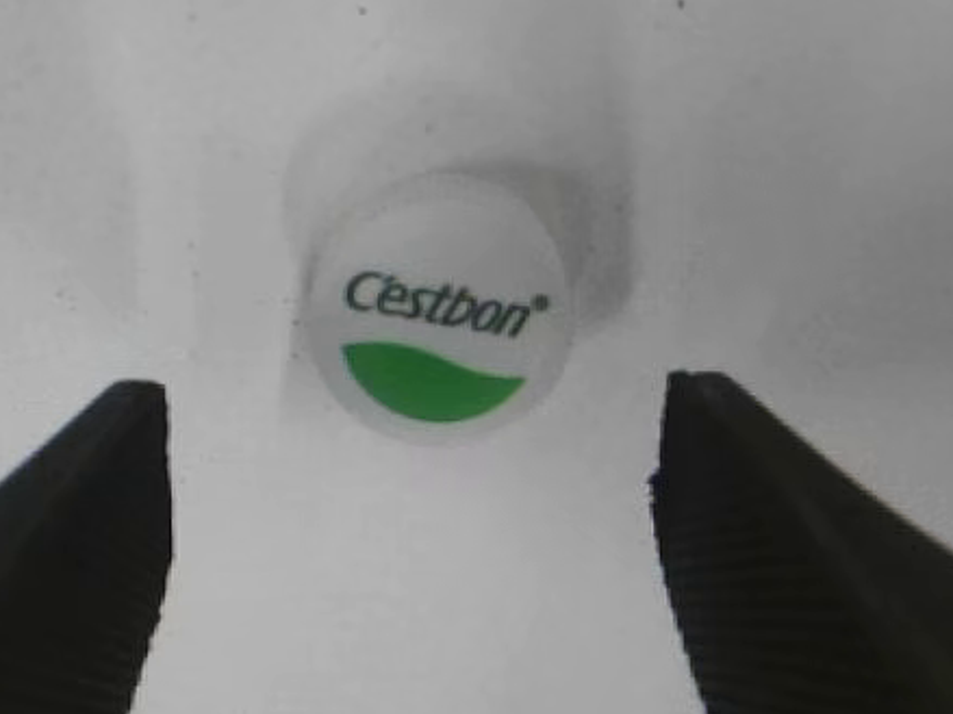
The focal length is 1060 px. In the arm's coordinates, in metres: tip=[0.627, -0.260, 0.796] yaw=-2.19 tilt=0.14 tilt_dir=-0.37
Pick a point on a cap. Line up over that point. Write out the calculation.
Cap: at (428, 302)
Spot straight below the gripper: (420, 458)
Offset right in the picture ~ 0.001 m
Offset up in the picture ~ 0.019 m
Picture right, in the arm's axes = (cos(yaw), sin(yaw)) = (cos(-2.19), sin(-2.19)) = (-0.580, -0.814)
Picture up, in the arm's axes = (-sin(yaw), cos(yaw)) = (0.814, -0.580)
Move = offset right * picture right + offset up * picture up = 0.001 * (-0.580, -0.814) + 0.019 * (0.814, -0.580) = (0.015, -0.012) m
New position = tip + move = (0.627, -0.260) + (0.015, -0.012) = (0.642, -0.272) m
Distance to move = sqrt(0.015**2 + (-0.012)**2) = 0.019 m
Lined up before the move (within 0.02 m)? 0.019 < 0.02, so yes
